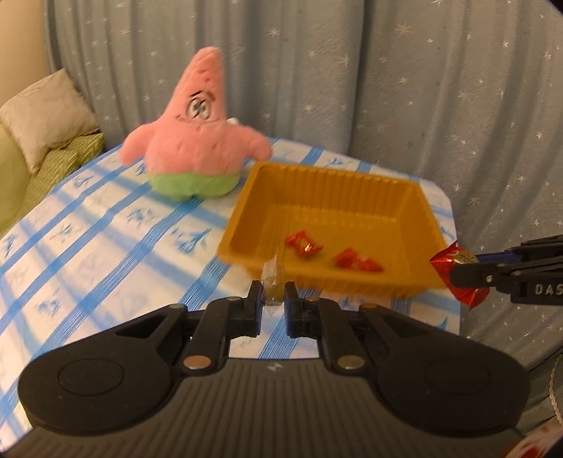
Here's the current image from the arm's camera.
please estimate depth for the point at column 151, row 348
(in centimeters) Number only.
6.3
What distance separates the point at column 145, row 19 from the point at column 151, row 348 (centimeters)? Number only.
94.7
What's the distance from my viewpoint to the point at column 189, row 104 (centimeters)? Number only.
35.7
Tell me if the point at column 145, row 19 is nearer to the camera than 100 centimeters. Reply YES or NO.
YES
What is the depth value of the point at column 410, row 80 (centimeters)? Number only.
47.6
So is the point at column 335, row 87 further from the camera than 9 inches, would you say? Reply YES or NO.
YES
